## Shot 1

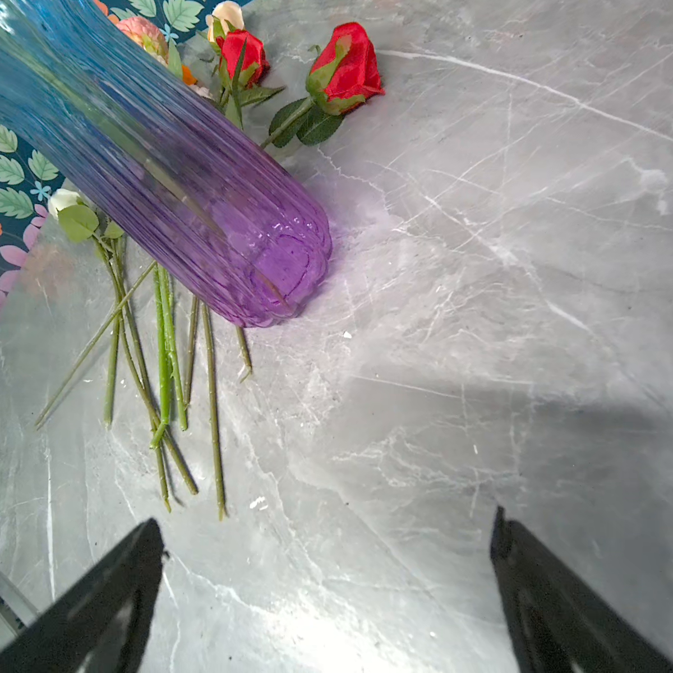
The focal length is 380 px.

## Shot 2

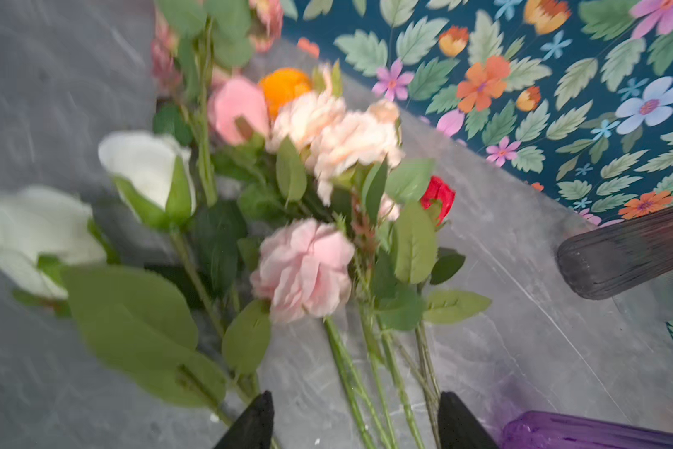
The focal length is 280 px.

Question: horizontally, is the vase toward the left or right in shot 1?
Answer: Left.

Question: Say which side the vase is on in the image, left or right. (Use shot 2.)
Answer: Right.

